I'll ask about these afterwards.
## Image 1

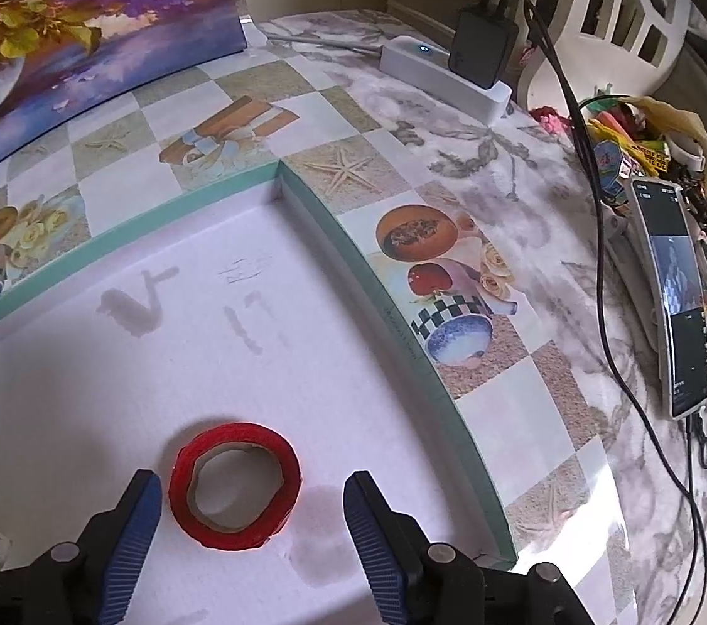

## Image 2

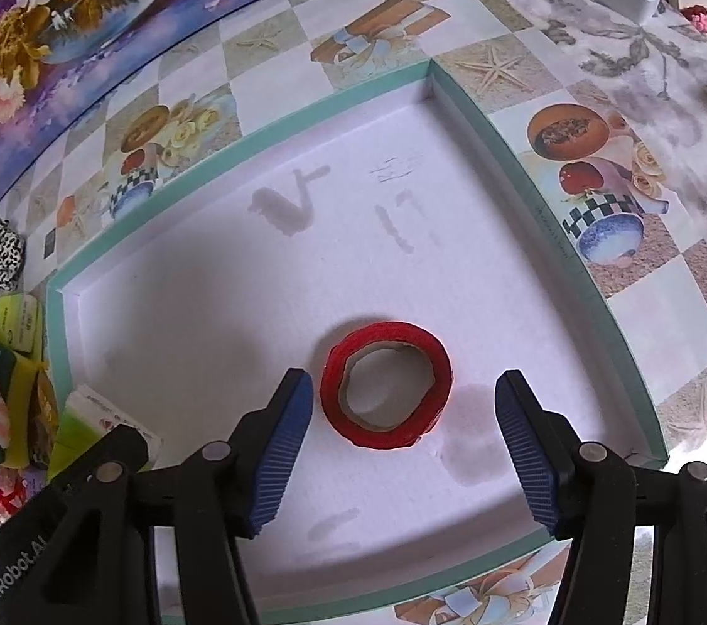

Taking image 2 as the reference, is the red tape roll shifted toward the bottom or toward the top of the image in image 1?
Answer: Toward the bottom
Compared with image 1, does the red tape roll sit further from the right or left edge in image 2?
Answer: Left
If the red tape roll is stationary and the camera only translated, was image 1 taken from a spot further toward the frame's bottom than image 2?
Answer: No
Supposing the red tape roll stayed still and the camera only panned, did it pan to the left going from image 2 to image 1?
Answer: No
